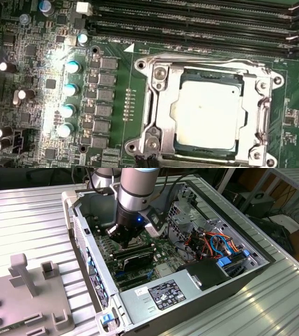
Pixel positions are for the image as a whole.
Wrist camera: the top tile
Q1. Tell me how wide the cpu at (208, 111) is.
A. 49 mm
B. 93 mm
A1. A

